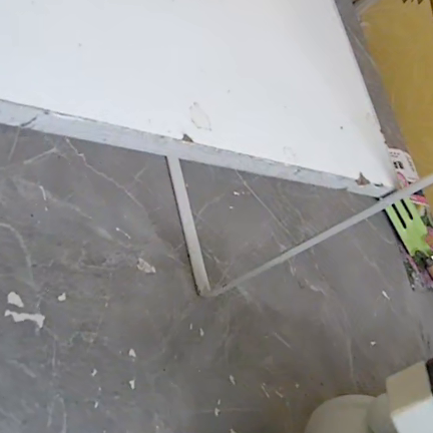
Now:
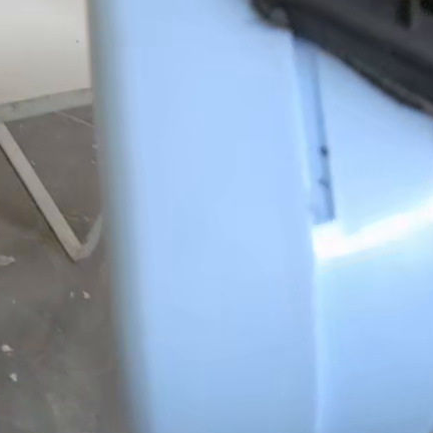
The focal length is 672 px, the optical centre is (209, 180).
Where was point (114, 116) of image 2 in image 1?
moved
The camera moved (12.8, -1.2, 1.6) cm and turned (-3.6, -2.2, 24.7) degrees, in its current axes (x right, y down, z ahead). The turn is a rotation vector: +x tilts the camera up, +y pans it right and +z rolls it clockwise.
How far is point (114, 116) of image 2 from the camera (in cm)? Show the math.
Same point in image 1: it moved, so can't triangulate
Estimated depth ≈ 7.6 cm
